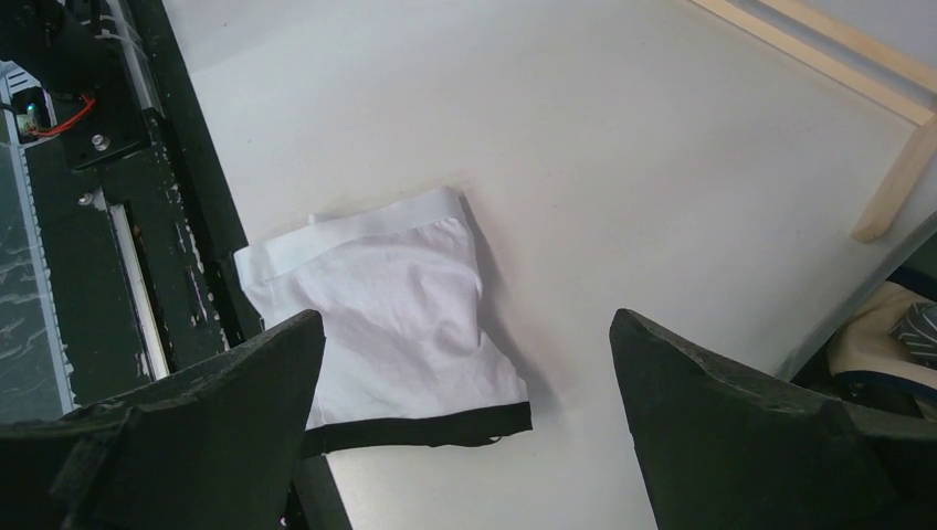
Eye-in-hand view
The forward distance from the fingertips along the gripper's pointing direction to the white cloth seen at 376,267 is 144 millimeters.
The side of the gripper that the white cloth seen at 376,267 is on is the left.
